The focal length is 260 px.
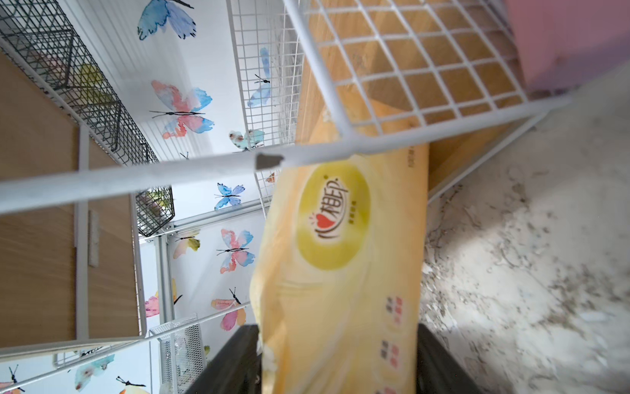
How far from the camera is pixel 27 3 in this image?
347 millimetres

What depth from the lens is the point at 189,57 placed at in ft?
1.59

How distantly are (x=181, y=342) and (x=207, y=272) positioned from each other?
251 mm

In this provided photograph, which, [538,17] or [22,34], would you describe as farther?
[22,34]

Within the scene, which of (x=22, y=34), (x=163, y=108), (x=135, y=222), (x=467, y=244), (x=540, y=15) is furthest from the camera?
(x=163, y=108)

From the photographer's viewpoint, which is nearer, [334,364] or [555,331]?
[334,364]

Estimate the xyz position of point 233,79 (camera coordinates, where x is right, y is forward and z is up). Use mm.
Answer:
(-171, 546, 231)

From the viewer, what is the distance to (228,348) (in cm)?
7.9

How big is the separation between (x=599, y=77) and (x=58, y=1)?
0.57 m

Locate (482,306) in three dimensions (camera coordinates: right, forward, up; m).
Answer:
(0.091, 0.136, -0.055)

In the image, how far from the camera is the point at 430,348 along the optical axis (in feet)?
0.26

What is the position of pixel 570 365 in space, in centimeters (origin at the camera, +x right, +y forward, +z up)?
(10.4, 10.0, -6.4)

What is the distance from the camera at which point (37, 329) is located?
16.2cm

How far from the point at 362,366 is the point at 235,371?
37 millimetres

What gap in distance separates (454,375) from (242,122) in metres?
0.65

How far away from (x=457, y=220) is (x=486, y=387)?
9.5 centimetres

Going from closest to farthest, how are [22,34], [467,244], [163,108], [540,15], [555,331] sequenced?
[540,15] < [555,331] < [467,244] < [22,34] < [163,108]

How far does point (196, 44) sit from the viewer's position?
1.546 ft

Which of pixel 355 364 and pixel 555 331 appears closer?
pixel 355 364

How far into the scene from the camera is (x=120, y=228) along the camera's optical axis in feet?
0.94

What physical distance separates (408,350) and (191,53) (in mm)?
560

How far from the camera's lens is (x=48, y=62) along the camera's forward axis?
408 mm

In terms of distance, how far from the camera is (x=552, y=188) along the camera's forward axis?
0.301 feet
